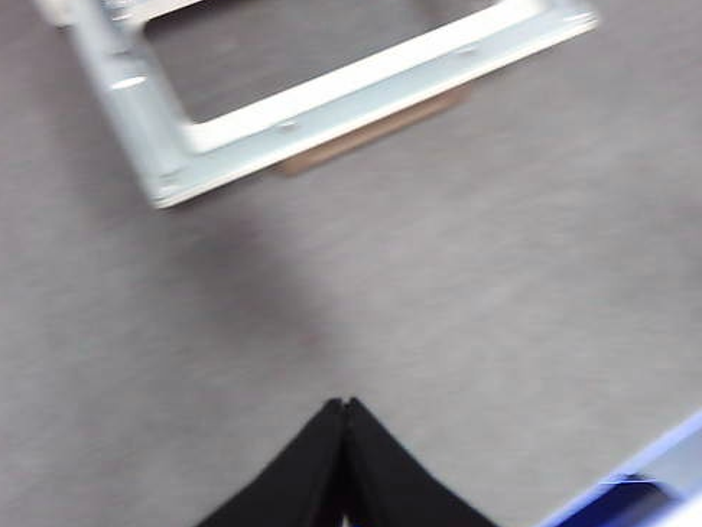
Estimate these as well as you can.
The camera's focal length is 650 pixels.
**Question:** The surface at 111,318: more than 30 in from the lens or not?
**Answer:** No.

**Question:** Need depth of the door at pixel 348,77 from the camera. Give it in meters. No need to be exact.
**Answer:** 0.39 m.

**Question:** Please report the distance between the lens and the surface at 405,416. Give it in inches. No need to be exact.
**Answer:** 14 in.

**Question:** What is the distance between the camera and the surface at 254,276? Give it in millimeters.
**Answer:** 386 mm.

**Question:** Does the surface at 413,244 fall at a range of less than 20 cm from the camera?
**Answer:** No.

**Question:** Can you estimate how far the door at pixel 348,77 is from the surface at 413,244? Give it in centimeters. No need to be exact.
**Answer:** 10 cm.

